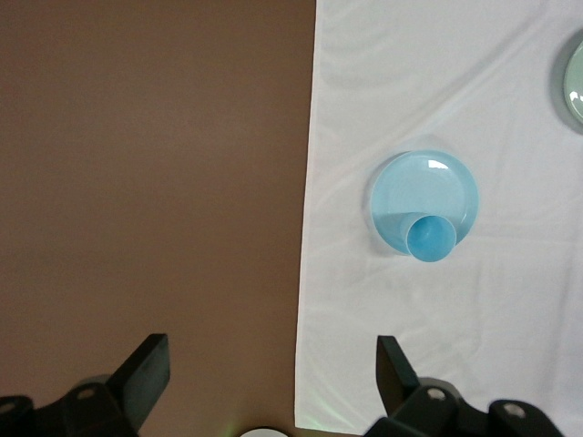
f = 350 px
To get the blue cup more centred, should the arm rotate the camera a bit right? yes
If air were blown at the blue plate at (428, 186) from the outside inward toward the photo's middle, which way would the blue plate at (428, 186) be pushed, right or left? left
